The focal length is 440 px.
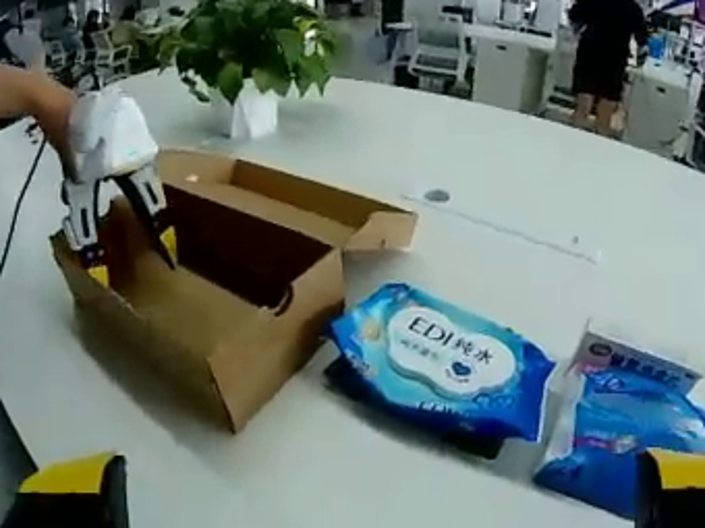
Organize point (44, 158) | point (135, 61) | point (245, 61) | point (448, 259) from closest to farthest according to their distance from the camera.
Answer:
point (448, 259), point (245, 61), point (44, 158), point (135, 61)

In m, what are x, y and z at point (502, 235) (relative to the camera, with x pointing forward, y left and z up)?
(0.550, -0.197, 0.039)

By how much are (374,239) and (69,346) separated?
34.1cm

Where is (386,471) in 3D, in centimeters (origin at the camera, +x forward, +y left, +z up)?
(29.3, -2.3, -15.1)

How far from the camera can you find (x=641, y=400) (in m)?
0.257

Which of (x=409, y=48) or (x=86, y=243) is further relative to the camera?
(x=409, y=48)

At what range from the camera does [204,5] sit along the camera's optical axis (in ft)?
2.298

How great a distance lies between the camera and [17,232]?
585mm

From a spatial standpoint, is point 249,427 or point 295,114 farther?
point 295,114

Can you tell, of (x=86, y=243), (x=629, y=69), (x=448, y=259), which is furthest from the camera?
(x=629, y=69)

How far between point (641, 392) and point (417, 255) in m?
0.303

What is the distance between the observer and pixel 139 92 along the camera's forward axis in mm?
1370

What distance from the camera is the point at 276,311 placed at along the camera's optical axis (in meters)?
0.319

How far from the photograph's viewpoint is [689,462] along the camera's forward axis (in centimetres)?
7.8

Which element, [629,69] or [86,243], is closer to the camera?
[86,243]

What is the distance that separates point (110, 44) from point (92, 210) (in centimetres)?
597.7

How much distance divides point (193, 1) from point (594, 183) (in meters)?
6.591

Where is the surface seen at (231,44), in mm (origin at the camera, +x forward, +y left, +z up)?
(699, 224, 396)

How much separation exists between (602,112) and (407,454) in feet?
9.019

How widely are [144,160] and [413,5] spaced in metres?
5.682

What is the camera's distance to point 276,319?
1.044 feet

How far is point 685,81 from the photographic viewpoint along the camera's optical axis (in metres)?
2.259

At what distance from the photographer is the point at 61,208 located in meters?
0.646
